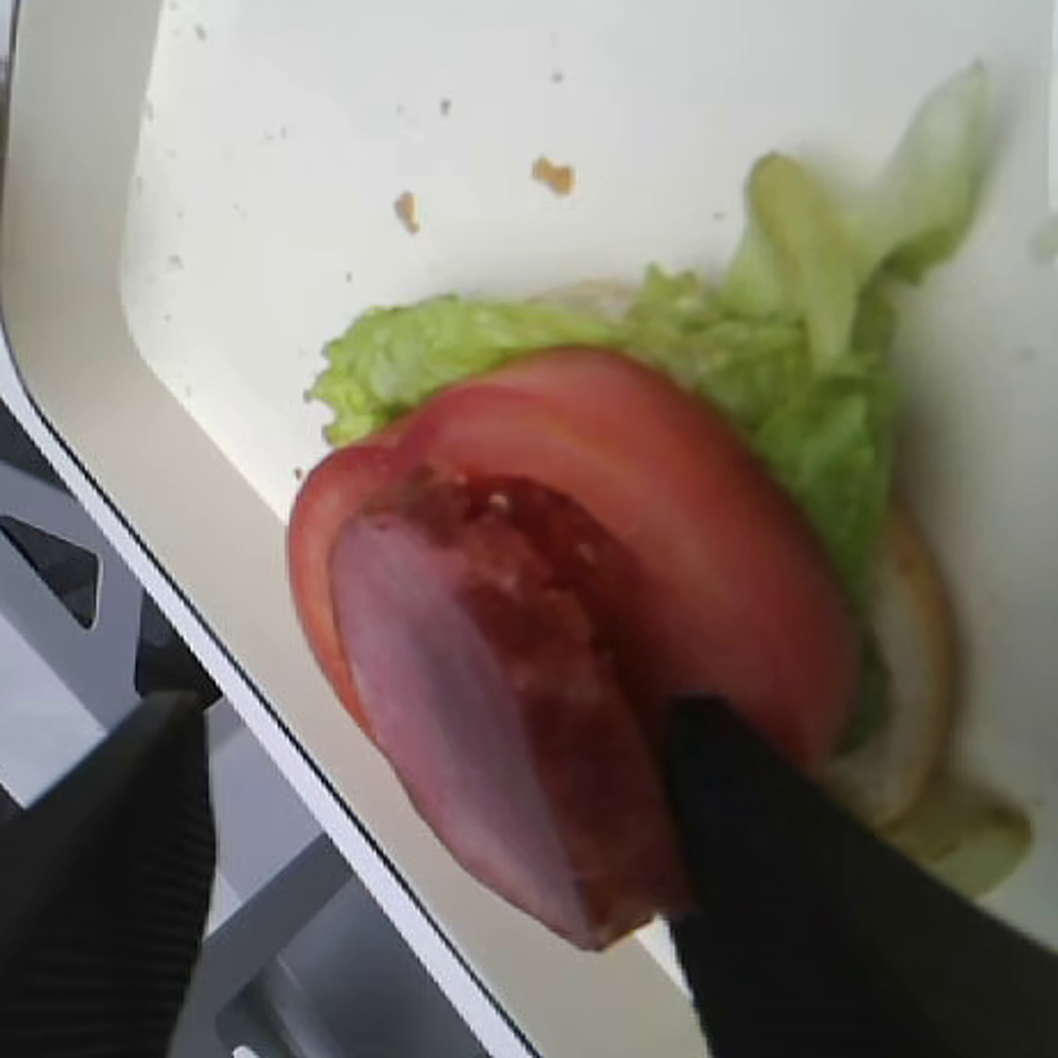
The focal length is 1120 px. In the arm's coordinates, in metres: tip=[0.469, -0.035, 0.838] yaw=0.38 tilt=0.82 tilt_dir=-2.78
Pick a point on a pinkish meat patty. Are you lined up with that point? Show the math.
Pinkish meat patty: pixel (506, 691)
Where the gripper would land if lowered vertically: (470, 763)
Offset right in the picture ≈ 0.008 m
Offset up in the picture ≈ 0.014 m
Picture right, in the arm's axes = (cos(yaw), sin(yaw)) = (cos(0.38), sin(0.38)) = (0.929, 0.371)
Picture up, in the arm's axes = (-sin(yaw), cos(yaw)) = (-0.371, 0.929)
Move = offset right × picture right + offset up × picture up = 0.008 × (0.929, 0.371) + 0.014 × (-0.371, 0.929) = (0.002, 0.016) m
New position = tip + move = (0.469, -0.035) + (0.002, 0.016) = (0.471, -0.019) m
Length of the move = √(0.002² + 0.016²) = 0.016 m
Lined up (within 0.02 m)? 0.016 < 0.02, so yes
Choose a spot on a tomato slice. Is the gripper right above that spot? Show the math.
Tomato slice: pixel (710, 531)
Where the gripper would land if lowered vertically: (470, 763)
Offset right in the picture ≈ 0.014 m
Offset up in the picture ≈ 0.027 m
Picture right, in the arm's axes = (cos(yaw), sin(yaw)) = (cos(0.38), sin(0.38)) = (0.929, 0.371)
Picture up, in the arm's axes = (-sin(yaw), cos(yaw)) = (-0.371, 0.929)
Move = offset right × picture right + offset up × picture up = 0.014 × (0.929, 0.371) + 0.027 × (-0.371, 0.929) = (0.003, 0.030) m
New position = tip + move = (0.469, -0.035) + (0.003, 0.030) = (0.472, -0.005) m
Length of the move = √(0.003² + 0.030²) = 0.030 m
Lined up (within 0.02 m)? 0.030 ≥ 0.02, so no
